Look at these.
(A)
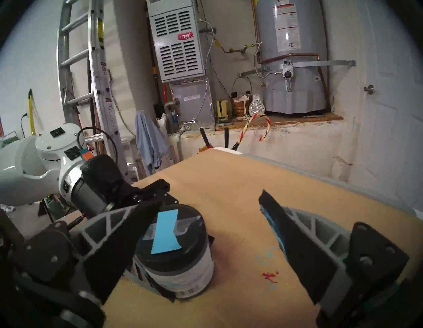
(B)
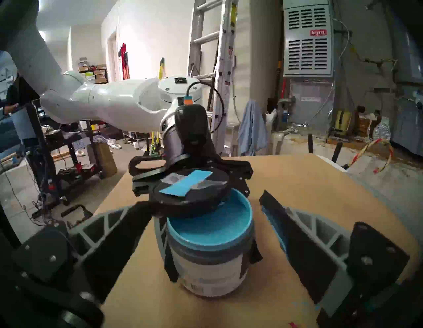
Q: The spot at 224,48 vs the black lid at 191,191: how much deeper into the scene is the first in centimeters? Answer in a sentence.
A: Behind the black lid at 191,191, at a greater camera distance, sits the spot at 224,48, by 95.9 cm.
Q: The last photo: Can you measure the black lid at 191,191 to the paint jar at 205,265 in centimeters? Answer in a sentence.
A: Going straight from the black lid at 191,191 to the paint jar at 205,265 covers 4.9 cm.
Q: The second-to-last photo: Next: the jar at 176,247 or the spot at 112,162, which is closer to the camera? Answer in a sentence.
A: When the jar at 176,247 and the spot at 112,162 are compared by distance to the camera, the closer is the jar at 176,247.
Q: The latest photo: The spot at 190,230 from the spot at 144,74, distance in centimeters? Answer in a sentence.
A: The spot at 144,74 lies at a distance from the spot at 190,230 of about 317.5 cm.
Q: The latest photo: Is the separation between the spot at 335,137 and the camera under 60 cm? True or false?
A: false
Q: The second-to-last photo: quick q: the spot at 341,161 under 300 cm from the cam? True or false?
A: true
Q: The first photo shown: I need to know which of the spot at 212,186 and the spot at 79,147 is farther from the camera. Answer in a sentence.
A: Of the pair the spot at 212,186 and the spot at 79,147, the one farther out is the spot at 212,186.
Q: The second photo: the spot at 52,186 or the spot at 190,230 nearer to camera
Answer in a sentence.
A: Of the spot at 52,186 and the spot at 190,230, the camera is closer to the spot at 190,230.
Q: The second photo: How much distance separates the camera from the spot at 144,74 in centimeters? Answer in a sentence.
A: In camera coordinates, the spot at 144,74 has a depth of 264.4 cm.
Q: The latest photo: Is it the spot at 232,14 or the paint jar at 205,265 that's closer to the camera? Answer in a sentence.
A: Out of the spot at 232,14 and the paint jar at 205,265, closest to the camera is the paint jar at 205,265.
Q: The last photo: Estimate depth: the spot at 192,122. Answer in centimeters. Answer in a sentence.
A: The distance between the lens and the spot at 192,122 is 15.7 cm.
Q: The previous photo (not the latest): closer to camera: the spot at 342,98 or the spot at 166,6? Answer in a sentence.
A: Comparing the spot at 342,98 with the spot at 166,6, the nearer to the camera is the spot at 166,6.
